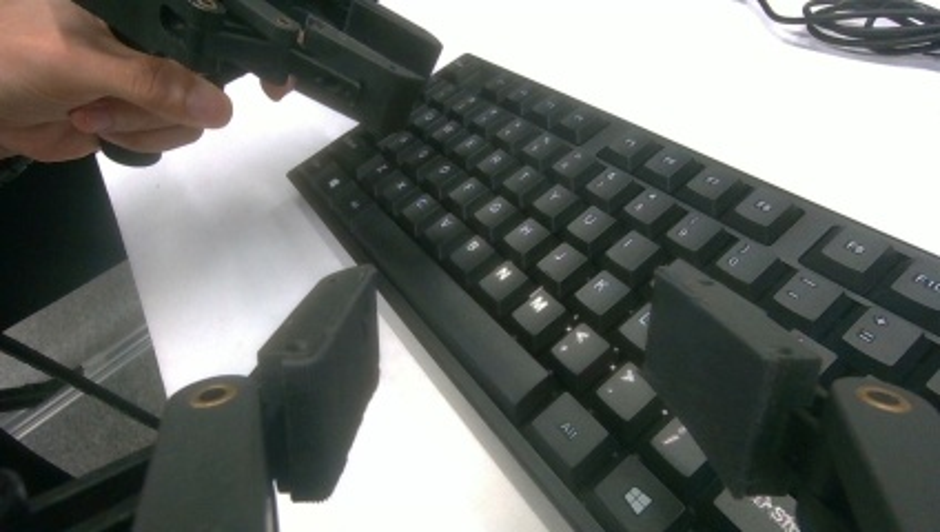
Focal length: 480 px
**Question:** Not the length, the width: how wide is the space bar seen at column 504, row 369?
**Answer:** 17 mm

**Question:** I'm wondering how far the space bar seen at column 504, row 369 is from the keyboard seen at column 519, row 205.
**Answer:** 72 mm

